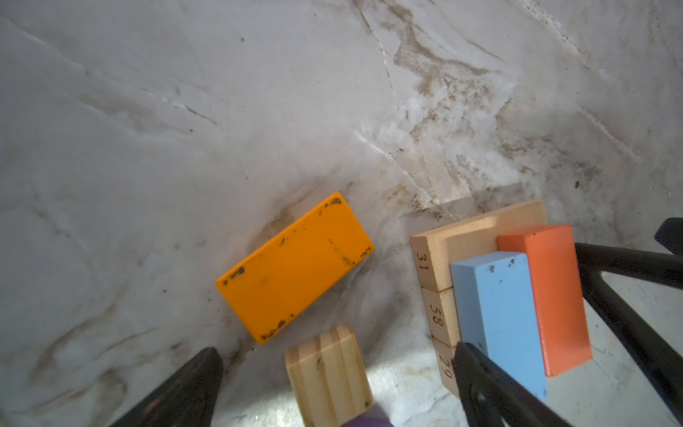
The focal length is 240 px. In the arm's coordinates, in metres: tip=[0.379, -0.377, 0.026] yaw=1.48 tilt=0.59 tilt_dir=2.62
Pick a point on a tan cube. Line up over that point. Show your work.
Tan cube: at (329, 377)
Going straight down, the gripper lands at: (334, 359)
Error right in the picture: about -0.002 m
Error up in the picture: about -0.006 m
Picture right, in the arm's axes = (cos(yaw), sin(yaw)) = (cos(1.48), sin(1.48)) = (0.091, 0.996)
Picture up, in the arm's axes = (-sin(yaw), cos(yaw)) = (-0.996, 0.091)
Move = error right * picture right + error up * picture up = -0.002 * (0.091, 0.996) + (-0.006) * (-0.996, 0.091) = (0.006, -0.003) m
Goal = tip + move = (0.379, -0.377) + (0.006, -0.003) = (0.385, -0.380) m
Distance to move = sqrt(0.006^2 + (-0.003)^2) = 0.007 m
Lined up before moving (within 0.02 m)? 0.007 < 0.02, so yes
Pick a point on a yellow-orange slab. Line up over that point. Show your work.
Yellow-orange slab: at (295, 266)
Going straight down, the gripper lands at: (334, 359)
Error right in the picture: about -0.016 m
Error up in the picture: about 0.035 m
Picture right, in the arm's axes = (cos(yaw), sin(yaw)) = (cos(1.48), sin(1.48)) = (0.091, 0.996)
Picture up, in the arm's axes = (-sin(yaw), cos(yaw)) = (-0.996, 0.091)
Move = error right * picture right + error up * picture up = -0.016 * (0.091, 0.996) + 0.035 * (-0.996, 0.091) = (-0.036, -0.013) m
Goal = tip + move = (0.379, -0.377) + (-0.036, -0.013) = (0.343, -0.390) m
Distance to move = sqrt((-0.036)^2 + (-0.013)^2) = 0.038 m
Lined up before moving (within 0.02 m)? 0.038 >= 0.02, so no
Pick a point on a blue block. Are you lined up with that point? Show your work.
Blue block: at (499, 314)
Going straight down, the gripper lands at: (334, 359)
Error right in the picture: about 0.067 m
Error up in the picture: about 0.016 m
Picture right, in the arm's axes = (cos(yaw), sin(yaw)) = (cos(1.48), sin(1.48)) = (0.091, 0.996)
Picture up, in the arm's axes = (-sin(yaw), cos(yaw)) = (-0.996, 0.091)
Move = error right * picture right + error up * picture up = 0.067 * (0.091, 0.996) + 0.016 * (-0.996, 0.091) = (-0.010, 0.068) m
Goal = tip + move = (0.379, -0.377) + (-0.010, 0.068) = (0.369, -0.309) m
Distance to move = sqrt((-0.010)^2 + 0.068^2) = 0.069 m
Lined up (within 0.02 m)? 0.069 >= 0.02, so no
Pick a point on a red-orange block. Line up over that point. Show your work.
Red-orange block: at (554, 295)
Going straight down, the gripper lands at: (334, 359)
Error right in the picture: about 0.098 m
Error up in the picture: about 0.021 m
Picture right, in the arm's axes = (cos(yaw), sin(yaw)) = (cos(1.48), sin(1.48)) = (0.091, 0.996)
Picture up, in the arm's axes = (-sin(yaw), cos(yaw)) = (-0.996, 0.091)
Move = error right * picture right + error up * picture up = 0.098 * (0.091, 0.996) + 0.021 * (-0.996, 0.091) = (-0.012, 0.100) m
Goal = tip + move = (0.379, -0.377) + (-0.012, 0.100) = (0.367, -0.277) m
Distance to move = sqrt((-0.012)^2 + 0.100^2) = 0.101 m
Lined up before moving (within 0.02 m)? 0.101 >= 0.02, so no
